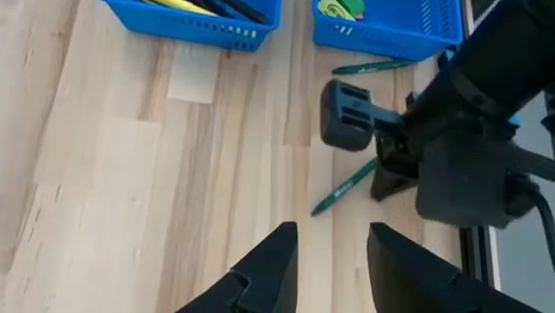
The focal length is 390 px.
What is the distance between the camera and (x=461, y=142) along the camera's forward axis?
250 mm

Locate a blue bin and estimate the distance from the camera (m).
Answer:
(386, 1), 0.442 m

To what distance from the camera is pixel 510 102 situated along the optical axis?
235 millimetres

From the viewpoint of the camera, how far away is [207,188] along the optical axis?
34.5 centimetres

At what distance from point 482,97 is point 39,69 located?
36.1cm

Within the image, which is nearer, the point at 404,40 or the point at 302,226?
the point at 302,226

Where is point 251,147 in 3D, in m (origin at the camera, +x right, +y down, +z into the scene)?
(-0.024, -0.008, 0.364)

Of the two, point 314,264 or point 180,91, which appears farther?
point 180,91

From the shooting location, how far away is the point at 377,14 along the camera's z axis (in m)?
0.43

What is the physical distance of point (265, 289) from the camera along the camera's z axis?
6.7 cm

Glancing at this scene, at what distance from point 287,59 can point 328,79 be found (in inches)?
1.87

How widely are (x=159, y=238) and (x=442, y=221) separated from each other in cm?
22.2

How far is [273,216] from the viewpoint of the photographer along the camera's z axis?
346 mm

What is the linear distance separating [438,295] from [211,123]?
0.32 meters

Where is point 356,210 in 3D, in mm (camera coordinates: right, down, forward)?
(75, 51, 360)

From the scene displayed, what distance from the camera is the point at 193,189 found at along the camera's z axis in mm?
343

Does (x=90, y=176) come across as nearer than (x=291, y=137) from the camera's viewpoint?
Yes

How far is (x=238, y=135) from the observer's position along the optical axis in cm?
36.5
